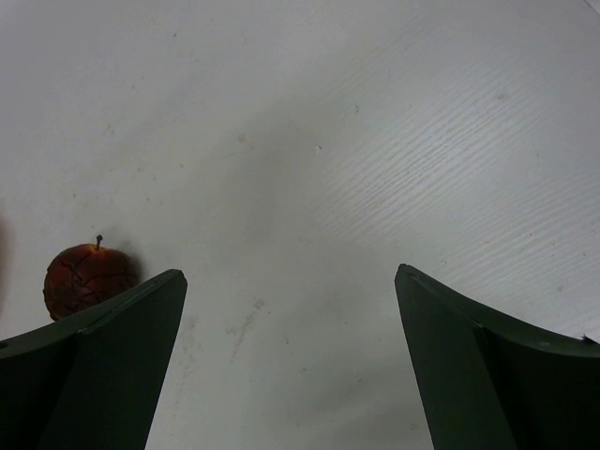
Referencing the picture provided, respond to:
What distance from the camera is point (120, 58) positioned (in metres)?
0.34

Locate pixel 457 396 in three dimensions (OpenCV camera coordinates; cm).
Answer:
(3.8, 4.1, 8.9)

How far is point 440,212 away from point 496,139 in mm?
56

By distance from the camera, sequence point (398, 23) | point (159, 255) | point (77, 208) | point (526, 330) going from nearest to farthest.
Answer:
point (526, 330) < point (398, 23) < point (159, 255) < point (77, 208)

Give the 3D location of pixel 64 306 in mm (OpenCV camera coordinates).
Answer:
(-182, 60, 279)

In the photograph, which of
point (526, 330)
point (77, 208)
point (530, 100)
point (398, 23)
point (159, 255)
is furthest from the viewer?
point (77, 208)

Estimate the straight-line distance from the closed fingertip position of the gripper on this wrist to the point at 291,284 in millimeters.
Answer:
127

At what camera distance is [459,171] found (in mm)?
235

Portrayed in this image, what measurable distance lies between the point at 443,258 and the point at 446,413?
0.15m

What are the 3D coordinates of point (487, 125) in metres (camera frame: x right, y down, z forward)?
(0.117, -0.065, 0.230)

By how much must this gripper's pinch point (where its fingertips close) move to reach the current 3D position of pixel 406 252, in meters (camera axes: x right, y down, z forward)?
(0.075, -0.003, 0.096)

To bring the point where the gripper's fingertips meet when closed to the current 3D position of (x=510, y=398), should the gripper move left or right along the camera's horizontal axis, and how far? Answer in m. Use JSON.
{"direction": "right", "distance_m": 0.042}

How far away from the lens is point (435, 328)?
0.10 m

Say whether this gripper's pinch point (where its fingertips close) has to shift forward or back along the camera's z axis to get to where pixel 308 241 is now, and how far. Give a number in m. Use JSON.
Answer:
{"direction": "forward", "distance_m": 0.121}

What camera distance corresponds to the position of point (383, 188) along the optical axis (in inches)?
9.92

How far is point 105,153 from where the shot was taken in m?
0.35

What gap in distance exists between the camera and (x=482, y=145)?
0.23m

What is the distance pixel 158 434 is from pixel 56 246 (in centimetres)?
20.9

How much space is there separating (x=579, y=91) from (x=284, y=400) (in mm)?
279

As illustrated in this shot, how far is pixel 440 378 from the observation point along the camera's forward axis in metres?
0.10

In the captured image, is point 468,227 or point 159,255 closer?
point 468,227

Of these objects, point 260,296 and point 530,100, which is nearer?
point 530,100

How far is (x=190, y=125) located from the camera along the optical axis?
31.2 cm

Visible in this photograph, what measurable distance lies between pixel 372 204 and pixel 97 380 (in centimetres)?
20.0

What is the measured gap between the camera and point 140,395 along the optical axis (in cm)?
10.9

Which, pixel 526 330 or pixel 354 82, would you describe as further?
pixel 354 82

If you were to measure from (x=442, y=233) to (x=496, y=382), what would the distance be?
178 mm
